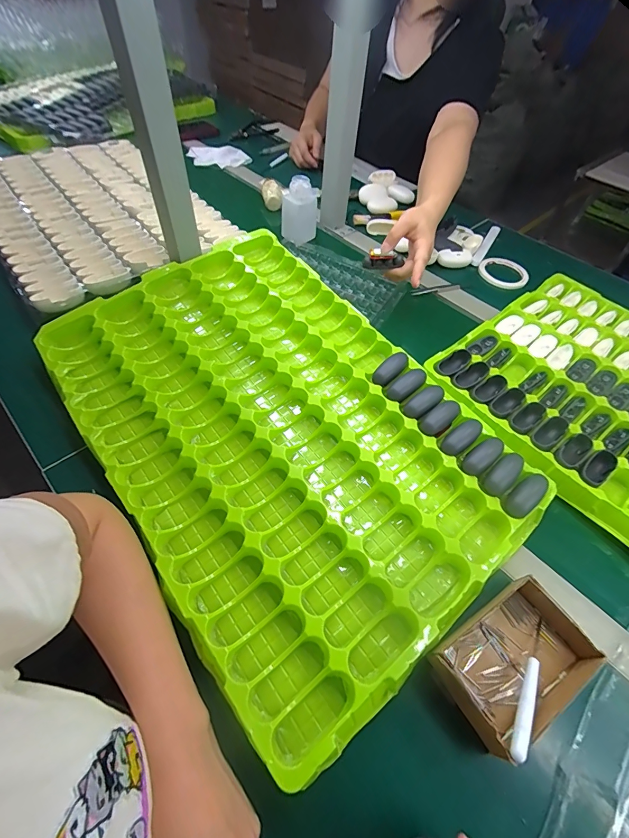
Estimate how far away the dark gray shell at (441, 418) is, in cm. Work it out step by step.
Opposite edges: (423, 433), (457, 403)
Actual span ≈ 5.6 cm
Apparent span = √((457 - 423)² + (433 - 403)²) = 45 px
Focal length ≈ 360 px
Depth = focal length × actual span / apparent span = 360 × 5.6 / 45 = 44.8 cm
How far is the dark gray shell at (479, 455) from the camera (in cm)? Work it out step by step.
Opposite edges: (464, 473), (500, 440)
Actual span ≈ 5.6 cm
Apparent span = √((500 - 464)² + (473 - 440)²) = 49 px
Depth = focal length × actual span / apparent span = 360 × 5.6 / 49 = 41.1 cm
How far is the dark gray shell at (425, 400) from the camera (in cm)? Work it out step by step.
Opposite edges: (405, 416), (441, 388)
Actual span ≈ 5.7 cm
Apparent span = √((441 - 405)² + (416 - 388)²) = 46 px
Depth = focal length × actual span / apparent span = 360 × 5.7 / 46 = 44.6 cm
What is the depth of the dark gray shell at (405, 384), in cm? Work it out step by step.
Opposite edges: (388, 398), (423, 371)
Actual span ≈ 5.7 cm
Apparent span = √((423 - 388)² + (398 - 371)²) = 44 px
Depth = focal length × actual span / apparent span = 360 × 5.7 / 44 = 46.6 cm
